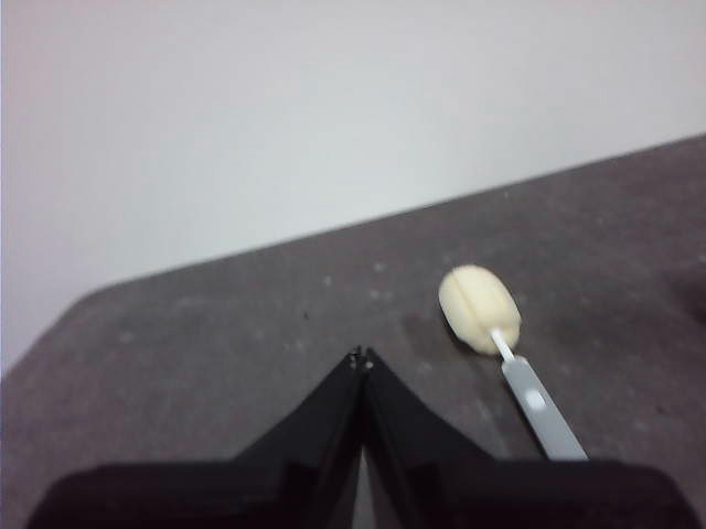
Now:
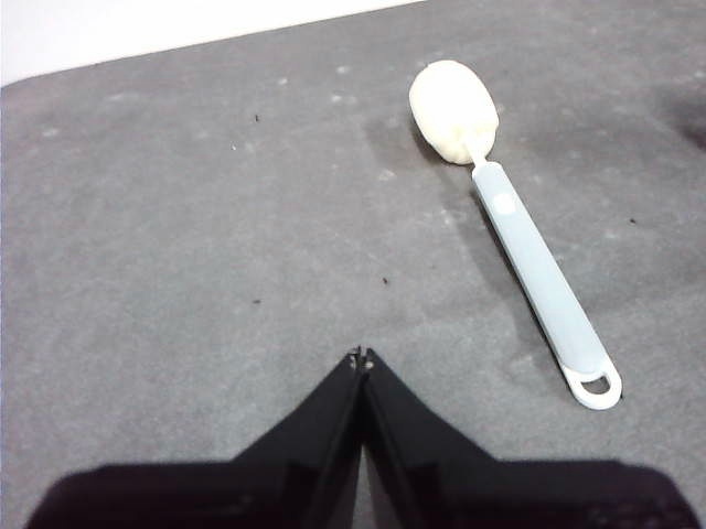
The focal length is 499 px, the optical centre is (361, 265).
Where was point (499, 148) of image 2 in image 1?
[524, 340]
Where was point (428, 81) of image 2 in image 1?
[454, 281]
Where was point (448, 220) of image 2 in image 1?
[485, 414]
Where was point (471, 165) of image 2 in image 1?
[500, 358]
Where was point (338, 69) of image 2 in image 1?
[375, 267]
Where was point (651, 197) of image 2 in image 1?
[674, 385]
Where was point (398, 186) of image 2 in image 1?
[435, 379]
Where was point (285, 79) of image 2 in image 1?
[329, 279]
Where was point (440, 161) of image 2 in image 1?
[472, 353]
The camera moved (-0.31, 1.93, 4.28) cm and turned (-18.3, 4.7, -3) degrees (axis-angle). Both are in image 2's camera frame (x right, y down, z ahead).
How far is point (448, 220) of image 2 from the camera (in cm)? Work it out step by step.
In image 1: (485, 414)
Lens distortion: small
Corrected for the turn = (485, 414) rotated by (18.3, -4.7, 3) degrees = (434, 254)
Disparity in y = 254 - 220 = 34 px
Pixels from centre = 254 - 265 = -11 px
Depth = (focal length × move down - pixels from centre × move ahead) / disparity = (499 × 1.93 - (-11) × 4.28) / 34 = (963.07 - (-47.08)) / 34 = 1010.15 / 34 = 29.7 cm
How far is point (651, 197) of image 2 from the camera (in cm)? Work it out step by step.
In image 1: (674, 385)
Lens distortion: small
Corrected for the turn = (674, 385) rotated by (18.3, -4.7, 3) degrees = (610, 236)
Disparity in x = 610 - 651 = -41 px
Pixels from centre = 610 - 361 = 249 px
Depth = (focal length × move right - pixels from centre × move ahead) / disparity = (499 × (-0.31) - 249 × 4.28) / (-41) = (-154.69 - 1065.72) / (-41) = -1220.41 / (-41) = 29.8 cm
